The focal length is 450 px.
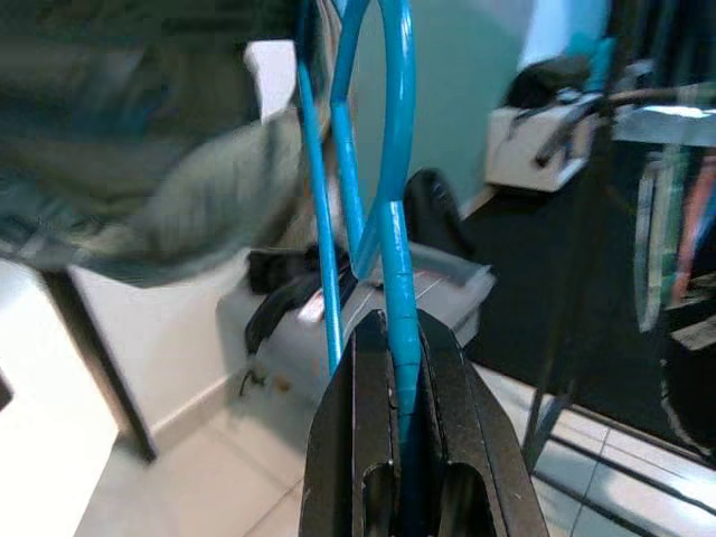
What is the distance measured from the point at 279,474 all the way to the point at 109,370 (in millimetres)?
432

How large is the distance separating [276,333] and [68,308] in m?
0.411

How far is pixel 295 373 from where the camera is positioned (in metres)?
0.921

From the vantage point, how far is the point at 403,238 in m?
0.091

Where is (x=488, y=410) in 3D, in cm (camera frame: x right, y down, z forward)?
(2.1, 2.4, 7.3)

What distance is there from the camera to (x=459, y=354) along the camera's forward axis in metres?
0.084

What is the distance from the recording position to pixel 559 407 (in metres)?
1.048

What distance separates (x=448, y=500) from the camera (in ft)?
0.216

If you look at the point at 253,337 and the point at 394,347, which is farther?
the point at 253,337

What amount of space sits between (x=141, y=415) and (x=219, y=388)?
0.195 metres

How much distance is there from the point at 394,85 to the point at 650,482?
1.148 meters

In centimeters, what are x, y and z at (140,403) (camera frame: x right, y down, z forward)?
(-49.0, 32.5, 102.7)

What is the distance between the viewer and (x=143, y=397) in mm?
1029

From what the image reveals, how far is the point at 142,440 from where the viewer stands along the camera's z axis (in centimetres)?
103.2

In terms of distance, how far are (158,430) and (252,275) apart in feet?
1.405

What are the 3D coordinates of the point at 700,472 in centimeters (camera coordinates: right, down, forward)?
(72.0, 44.4, 94.1)

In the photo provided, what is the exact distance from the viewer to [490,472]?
0.063m

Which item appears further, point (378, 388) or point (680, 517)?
point (680, 517)

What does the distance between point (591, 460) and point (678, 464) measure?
0.172 m

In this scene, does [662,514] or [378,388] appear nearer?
[378,388]

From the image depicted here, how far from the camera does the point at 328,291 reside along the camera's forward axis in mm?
162
